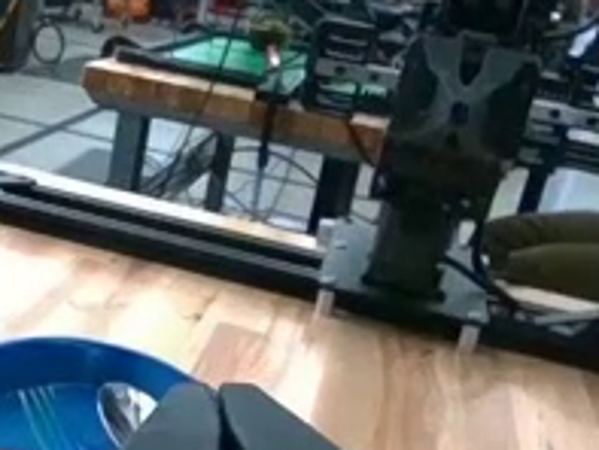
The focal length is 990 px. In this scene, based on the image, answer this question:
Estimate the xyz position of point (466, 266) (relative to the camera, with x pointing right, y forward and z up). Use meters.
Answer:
(0.127, 0.804, -0.033)

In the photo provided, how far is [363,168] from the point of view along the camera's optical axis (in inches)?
72.77

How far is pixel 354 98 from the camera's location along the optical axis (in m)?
1.82

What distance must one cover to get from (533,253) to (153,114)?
79.3cm

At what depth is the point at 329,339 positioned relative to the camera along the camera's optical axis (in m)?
0.69

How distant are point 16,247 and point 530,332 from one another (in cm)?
38.3

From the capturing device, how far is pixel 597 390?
2.346 ft

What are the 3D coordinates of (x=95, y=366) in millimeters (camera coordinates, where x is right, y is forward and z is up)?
(-109, 513, -75)

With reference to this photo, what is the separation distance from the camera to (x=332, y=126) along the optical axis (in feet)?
5.63

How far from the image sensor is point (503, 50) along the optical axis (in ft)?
1.95

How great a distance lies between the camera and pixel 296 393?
0.59 m

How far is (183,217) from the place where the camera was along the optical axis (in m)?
0.87

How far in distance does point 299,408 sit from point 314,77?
131.4 centimetres

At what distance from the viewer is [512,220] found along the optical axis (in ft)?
7.16

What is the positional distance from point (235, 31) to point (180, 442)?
242.3cm

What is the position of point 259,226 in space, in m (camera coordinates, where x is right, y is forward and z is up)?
(-0.038, 0.886, -0.002)
